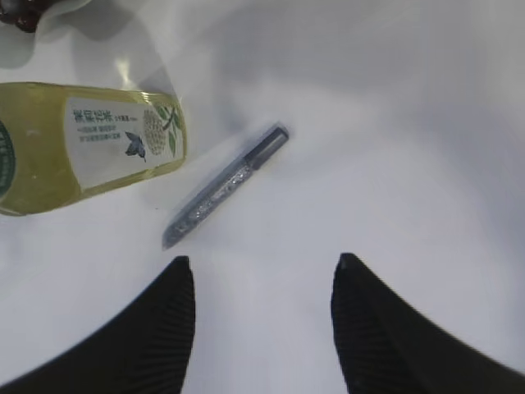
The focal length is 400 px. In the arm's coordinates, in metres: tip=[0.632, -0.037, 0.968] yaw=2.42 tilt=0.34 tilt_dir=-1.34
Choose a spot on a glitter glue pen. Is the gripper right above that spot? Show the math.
Glitter glue pen: pixel (225, 185)
Going straight down, the gripper lands at: (322, 164)
Gap right in the image ≈ -0.068 m
Gap up in the image ≈ -0.017 m
Image right, in the arm's axes = (cos(yaw), sin(yaw)) = (cos(2.42), sin(2.42)) = (-0.751, 0.661)
Image up, in the arm's axes = (-sin(yaw), cos(yaw)) = (-0.661, -0.751)
Move = gap right · image right + gap up · image up = -0.068 · (-0.751, 0.661) + (-0.017) · (-0.661, -0.751) = (0.062, -0.032) m
Goal = tip + move = (0.632, -0.037) + (0.062, -0.032) = (0.694, -0.069) m
Length of the move = √(0.062² + (-0.032)²) = 0.070 m
Lined up (within 0.02 m)? 0.070 ≥ 0.02, so no
